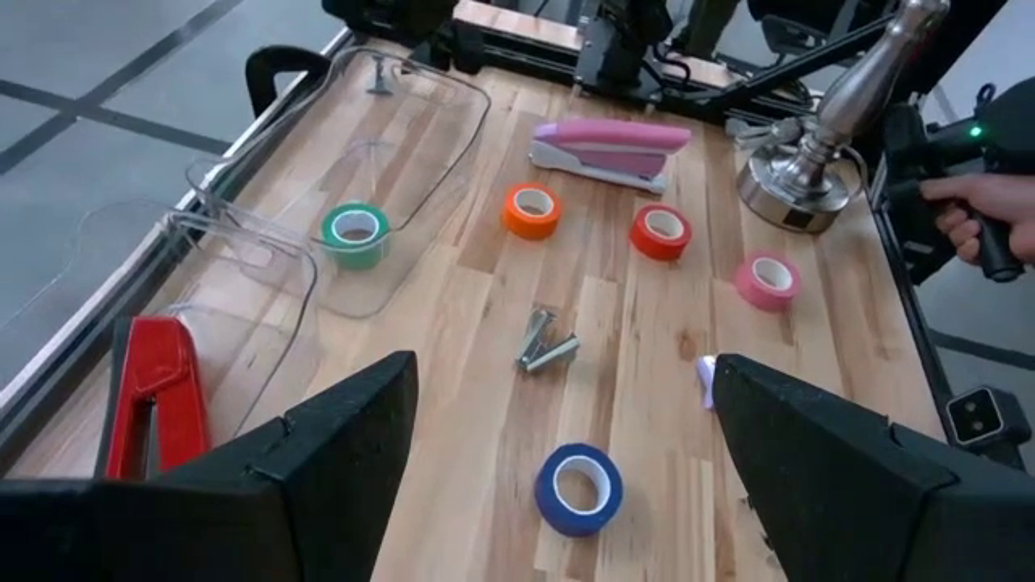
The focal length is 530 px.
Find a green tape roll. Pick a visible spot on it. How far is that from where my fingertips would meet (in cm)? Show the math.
Where the fingertips would meet: pixel (569, 386), depth ≈ 11.0 cm
Green tape roll: pixel (353, 228), depth ≈ 49.5 cm
Ahead = object depth - fingertip depth = 49.5 - 11.0 = 38.5 cm
Right of the fingertips ≈ -16.9 cm
Down from the fingertips ≈ -8.2 cm
Straight-line distance = √(ahead² + right² + down²) = √(38.5² + (-16.9)² + (-8.2)²) = 42.8 cm
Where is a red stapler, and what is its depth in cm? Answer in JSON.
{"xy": [156, 430], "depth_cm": 33.5}
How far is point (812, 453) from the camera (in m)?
0.077
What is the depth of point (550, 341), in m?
0.481
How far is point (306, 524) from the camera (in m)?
0.062
